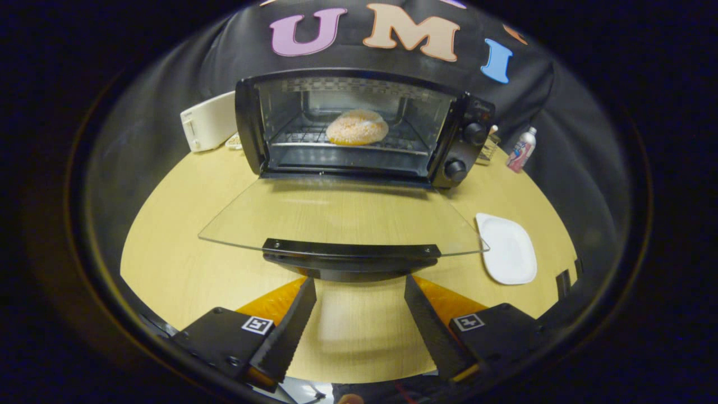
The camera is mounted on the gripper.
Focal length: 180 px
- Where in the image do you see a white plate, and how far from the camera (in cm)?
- <507, 249>, 22 centimeters
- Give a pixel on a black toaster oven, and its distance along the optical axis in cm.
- <462, 150>, 22 centimeters
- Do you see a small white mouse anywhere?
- No
